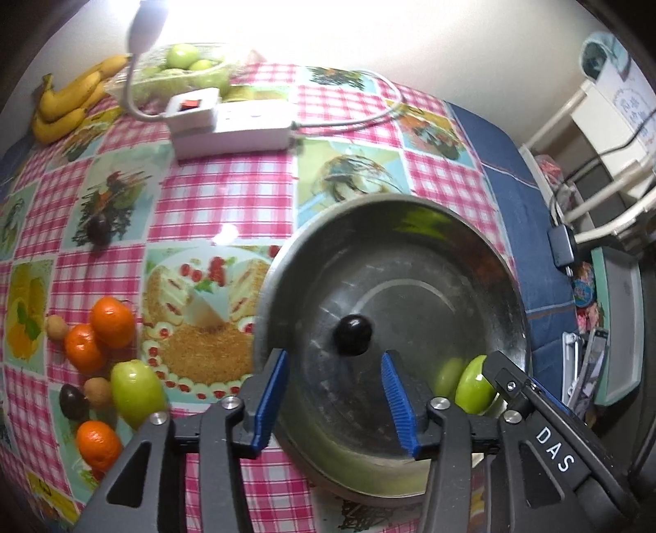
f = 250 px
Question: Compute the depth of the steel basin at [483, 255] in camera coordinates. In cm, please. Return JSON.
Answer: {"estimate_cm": 19.6}

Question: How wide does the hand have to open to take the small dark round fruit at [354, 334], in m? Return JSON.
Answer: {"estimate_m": 0.027}

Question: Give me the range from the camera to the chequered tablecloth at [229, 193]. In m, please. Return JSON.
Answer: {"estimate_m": 0.184}

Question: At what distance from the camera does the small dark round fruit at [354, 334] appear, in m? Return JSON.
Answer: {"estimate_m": 0.155}

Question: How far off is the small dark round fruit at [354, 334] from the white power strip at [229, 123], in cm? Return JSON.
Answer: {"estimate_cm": 20.1}

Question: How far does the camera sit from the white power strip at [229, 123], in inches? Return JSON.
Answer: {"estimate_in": 6.7}

